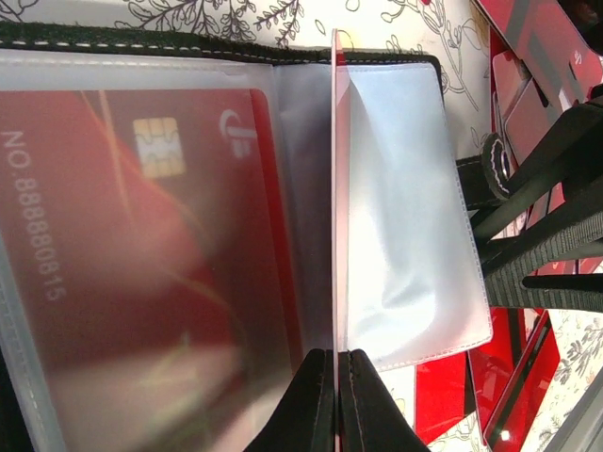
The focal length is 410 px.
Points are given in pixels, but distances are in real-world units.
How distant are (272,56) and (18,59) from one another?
0.187ft

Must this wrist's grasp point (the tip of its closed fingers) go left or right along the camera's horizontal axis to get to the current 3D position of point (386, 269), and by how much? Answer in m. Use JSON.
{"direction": "right", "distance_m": 0.018}

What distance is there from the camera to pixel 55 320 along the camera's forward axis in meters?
0.080

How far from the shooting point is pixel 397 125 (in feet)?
0.419

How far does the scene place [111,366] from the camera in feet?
0.283

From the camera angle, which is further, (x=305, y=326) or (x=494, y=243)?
(x=494, y=243)

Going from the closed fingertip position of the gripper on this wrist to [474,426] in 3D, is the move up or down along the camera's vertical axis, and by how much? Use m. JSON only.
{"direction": "down", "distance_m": 0.064}

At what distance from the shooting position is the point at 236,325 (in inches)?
4.15

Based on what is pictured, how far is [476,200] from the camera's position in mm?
144

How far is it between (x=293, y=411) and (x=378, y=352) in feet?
0.224

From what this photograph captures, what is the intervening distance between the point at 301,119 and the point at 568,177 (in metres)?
0.119

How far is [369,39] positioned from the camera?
131mm

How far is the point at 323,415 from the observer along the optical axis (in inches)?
2.65

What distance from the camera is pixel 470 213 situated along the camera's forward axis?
0.517 feet

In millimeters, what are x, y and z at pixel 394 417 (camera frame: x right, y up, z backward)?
(14, -29, -61)

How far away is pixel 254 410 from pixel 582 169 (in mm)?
150

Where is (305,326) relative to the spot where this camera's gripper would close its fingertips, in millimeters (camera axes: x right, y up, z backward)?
(-7, 5, -25)

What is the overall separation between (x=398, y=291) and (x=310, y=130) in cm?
5.7

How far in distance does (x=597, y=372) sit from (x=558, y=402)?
3.13 inches

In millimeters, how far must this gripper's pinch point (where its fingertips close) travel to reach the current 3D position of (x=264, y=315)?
27

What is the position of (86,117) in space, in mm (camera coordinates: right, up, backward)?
(-41, 21, -81)

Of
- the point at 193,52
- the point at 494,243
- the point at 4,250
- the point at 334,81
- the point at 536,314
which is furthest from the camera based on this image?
the point at 536,314

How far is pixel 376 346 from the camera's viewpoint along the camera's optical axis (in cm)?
12.7

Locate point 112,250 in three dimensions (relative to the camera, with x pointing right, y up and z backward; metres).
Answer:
(-0.038, -0.005, -0.085)

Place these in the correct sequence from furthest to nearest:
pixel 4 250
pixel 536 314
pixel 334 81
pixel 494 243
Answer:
pixel 536 314 → pixel 494 243 → pixel 334 81 → pixel 4 250

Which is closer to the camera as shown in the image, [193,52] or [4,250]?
[4,250]

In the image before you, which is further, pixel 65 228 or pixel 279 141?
pixel 279 141
